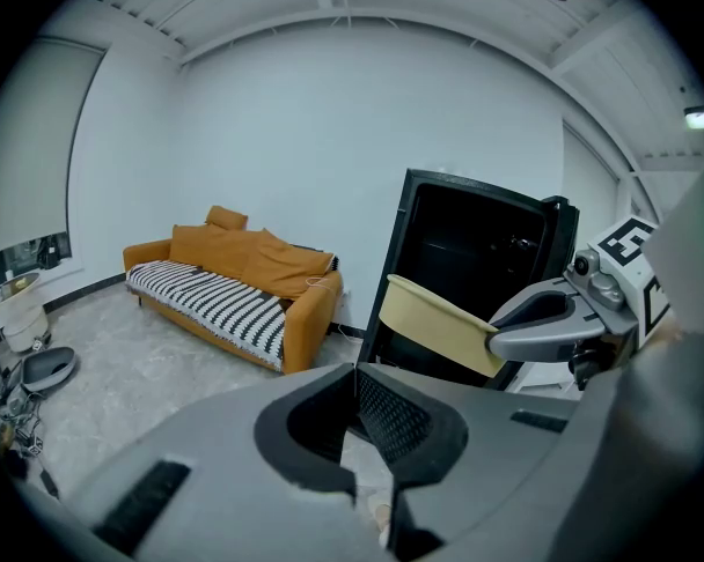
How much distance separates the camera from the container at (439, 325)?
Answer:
~145 millimetres
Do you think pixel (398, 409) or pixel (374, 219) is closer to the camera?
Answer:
Pixel (398, 409)
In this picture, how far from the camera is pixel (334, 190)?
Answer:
~1025 millimetres
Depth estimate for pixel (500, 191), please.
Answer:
~285 millimetres
